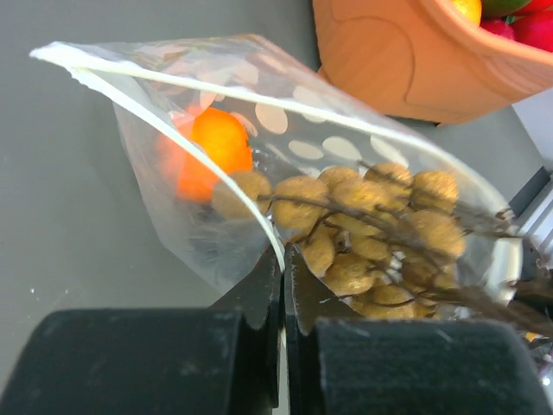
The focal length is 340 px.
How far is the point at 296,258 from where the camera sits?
0.407 feet

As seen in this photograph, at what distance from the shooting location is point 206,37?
13.30 inches

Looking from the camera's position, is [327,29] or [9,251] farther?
[327,29]

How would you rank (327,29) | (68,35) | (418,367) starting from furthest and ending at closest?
(327,29) > (68,35) > (418,367)

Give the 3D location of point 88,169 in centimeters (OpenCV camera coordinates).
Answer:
(-15.5, -3.1, 27.0)

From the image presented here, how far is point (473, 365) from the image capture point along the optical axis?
0.031 m

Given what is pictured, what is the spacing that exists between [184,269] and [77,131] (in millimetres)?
142

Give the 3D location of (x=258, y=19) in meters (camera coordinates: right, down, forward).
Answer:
(-0.024, -0.208, 0.369)

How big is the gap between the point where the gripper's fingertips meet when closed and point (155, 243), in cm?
16.8

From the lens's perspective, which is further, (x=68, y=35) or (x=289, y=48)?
(x=289, y=48)

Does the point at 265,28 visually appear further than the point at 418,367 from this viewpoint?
Yes

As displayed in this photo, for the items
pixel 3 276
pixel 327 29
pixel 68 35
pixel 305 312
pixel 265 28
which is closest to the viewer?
pixel 305 312

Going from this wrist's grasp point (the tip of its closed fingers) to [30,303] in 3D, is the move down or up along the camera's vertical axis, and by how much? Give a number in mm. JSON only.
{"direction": "down", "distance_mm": 49}

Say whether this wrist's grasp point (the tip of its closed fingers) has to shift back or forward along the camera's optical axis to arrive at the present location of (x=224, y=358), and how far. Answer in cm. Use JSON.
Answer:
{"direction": "back", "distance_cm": 11.6}

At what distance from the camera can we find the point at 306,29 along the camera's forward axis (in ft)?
1.288

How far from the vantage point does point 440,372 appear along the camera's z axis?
0.030 metres

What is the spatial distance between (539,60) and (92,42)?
372 mm

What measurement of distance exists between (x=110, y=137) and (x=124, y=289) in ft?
0.413

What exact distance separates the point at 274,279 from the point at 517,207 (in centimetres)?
52.0

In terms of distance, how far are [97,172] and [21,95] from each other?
3.19 inches

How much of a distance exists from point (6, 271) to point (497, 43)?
388 mm

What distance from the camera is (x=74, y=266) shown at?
25.3cm

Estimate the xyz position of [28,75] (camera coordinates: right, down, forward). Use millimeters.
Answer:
(-202, -106, 267)

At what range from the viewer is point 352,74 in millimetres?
331

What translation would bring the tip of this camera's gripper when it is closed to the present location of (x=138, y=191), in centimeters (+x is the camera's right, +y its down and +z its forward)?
(-12.0, -3.3, 13.3)

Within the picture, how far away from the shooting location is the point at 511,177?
496 millimetres

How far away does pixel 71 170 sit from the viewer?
0.265 m
